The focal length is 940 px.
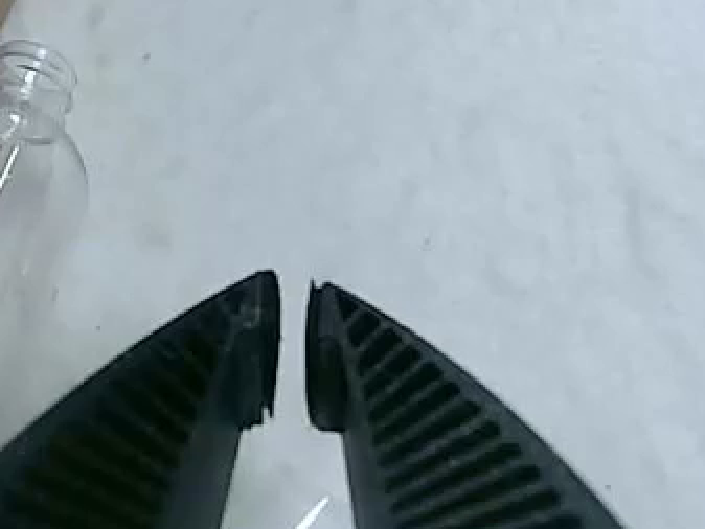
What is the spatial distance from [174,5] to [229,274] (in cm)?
7.7

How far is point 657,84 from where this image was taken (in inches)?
8.72

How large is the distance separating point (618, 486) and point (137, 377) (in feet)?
0.317

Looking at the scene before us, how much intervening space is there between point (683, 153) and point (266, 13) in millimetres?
103

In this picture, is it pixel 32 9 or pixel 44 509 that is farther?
pixel 32 9

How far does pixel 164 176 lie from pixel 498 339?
0.079 metres

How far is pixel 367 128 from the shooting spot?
0.692ft

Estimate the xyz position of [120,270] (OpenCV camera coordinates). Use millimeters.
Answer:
(-47, 1, 192)

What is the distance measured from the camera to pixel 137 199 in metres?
0.201

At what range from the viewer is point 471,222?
198 mm

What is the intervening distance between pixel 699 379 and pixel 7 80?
161 millimetres

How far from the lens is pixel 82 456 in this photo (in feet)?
0.330

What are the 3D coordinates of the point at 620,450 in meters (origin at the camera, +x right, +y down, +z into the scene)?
(0.049, 0.034, 0.175)

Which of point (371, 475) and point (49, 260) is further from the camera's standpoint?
point (49, 260)

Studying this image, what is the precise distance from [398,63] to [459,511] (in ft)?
0.471

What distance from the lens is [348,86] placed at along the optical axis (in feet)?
0.711

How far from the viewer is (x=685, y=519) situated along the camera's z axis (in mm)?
169

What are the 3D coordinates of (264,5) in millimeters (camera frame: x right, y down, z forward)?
(-22, -64, 228)

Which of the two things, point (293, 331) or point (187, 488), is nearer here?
point (187, 488)

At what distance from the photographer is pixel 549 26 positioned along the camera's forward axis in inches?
9.06

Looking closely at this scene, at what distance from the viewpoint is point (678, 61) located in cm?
22.5
